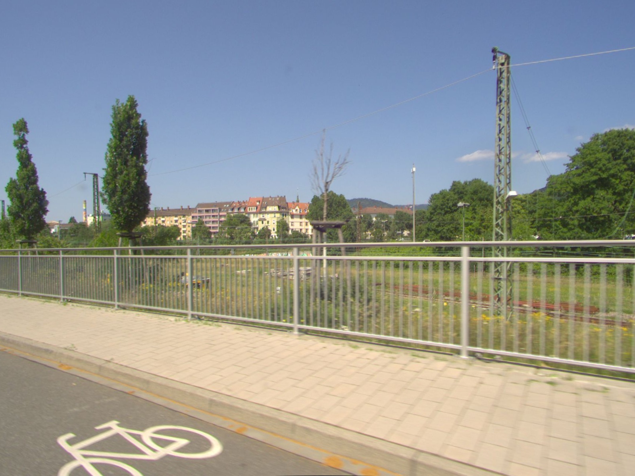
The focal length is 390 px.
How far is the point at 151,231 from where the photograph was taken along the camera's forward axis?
43.2 ft

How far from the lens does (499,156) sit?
58.4 ft

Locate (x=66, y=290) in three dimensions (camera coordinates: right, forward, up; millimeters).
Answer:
(-6354, 9918, -1293)

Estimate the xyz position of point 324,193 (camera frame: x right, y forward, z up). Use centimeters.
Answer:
(15, 776, 85)

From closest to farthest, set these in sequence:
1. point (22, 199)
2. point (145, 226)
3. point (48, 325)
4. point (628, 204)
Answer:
point (48, 325) → point (145, 226) → point (22, 199) → point (628, 204)

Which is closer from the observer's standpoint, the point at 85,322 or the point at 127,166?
the point at 85,322

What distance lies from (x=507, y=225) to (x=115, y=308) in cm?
1593

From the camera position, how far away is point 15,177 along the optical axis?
50.4 ft

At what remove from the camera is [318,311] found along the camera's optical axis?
6727 millimetres

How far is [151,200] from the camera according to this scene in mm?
11897

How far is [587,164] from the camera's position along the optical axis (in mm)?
68155

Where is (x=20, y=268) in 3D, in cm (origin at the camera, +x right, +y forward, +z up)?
(-852, 1131, -86)

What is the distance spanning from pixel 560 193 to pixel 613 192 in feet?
28.7

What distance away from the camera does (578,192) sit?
71.5 metres

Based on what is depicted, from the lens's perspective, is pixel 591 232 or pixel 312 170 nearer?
pixel 312 170

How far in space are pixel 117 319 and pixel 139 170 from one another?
559cm

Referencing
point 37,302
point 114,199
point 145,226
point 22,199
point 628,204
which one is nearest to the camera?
point 37,302

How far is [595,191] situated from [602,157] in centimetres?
571

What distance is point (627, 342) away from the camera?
92.1 feet

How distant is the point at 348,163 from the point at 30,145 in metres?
14.7

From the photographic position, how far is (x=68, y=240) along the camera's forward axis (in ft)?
90.4

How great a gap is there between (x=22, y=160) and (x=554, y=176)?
82841 mm

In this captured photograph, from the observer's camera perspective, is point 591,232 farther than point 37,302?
Yes
